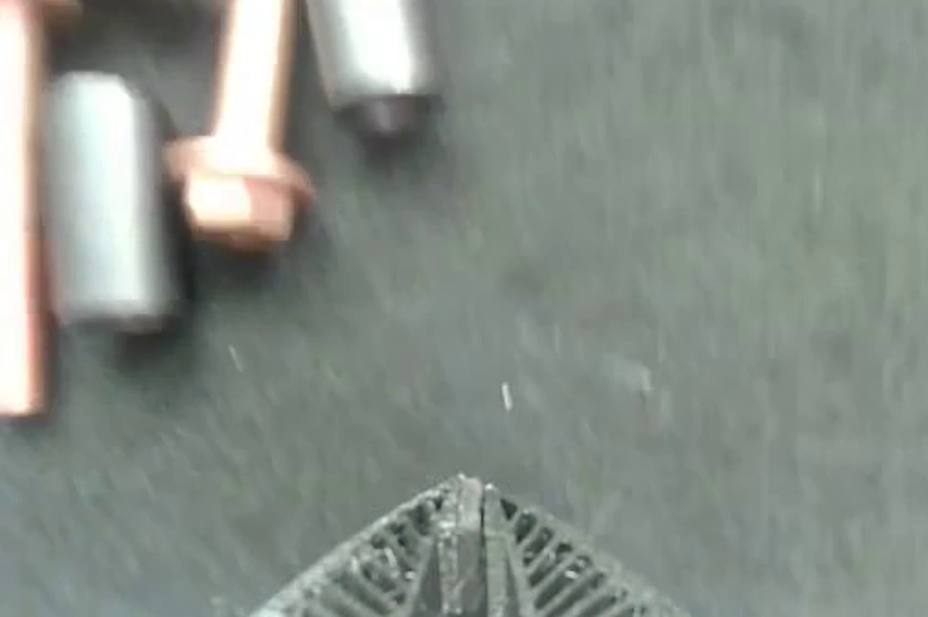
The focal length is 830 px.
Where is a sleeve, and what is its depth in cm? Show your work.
Pixel: (101, 195)
Endpoints: (95, 74), (119, 330)
Size in pixels = √((119 - 95)² + (330 - 74)²) = 257 px
Actual size ≈ 4.1 cm
Distance from the camera = focal length × actual size / size in pixels = 830 × 4.1 / 257 = 13.2 cm
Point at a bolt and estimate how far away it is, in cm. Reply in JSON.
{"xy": [248, 131], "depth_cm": 13.4}
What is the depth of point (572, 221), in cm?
13.6
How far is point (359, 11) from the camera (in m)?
0.132
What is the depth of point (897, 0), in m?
0.129
